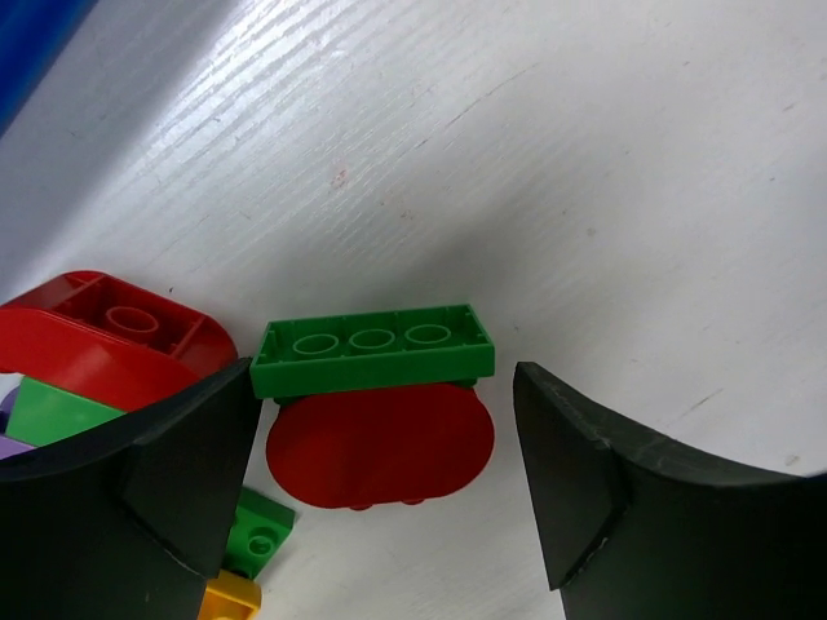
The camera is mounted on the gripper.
As viewed by the camera, the green rectangular brick at (49,413) sits, relative to the gripper fingers, on the left.
The red oval plastic brick at (408,444) lies, in relation to the green rectangular brick at (49,413), on the right side of it in the image.
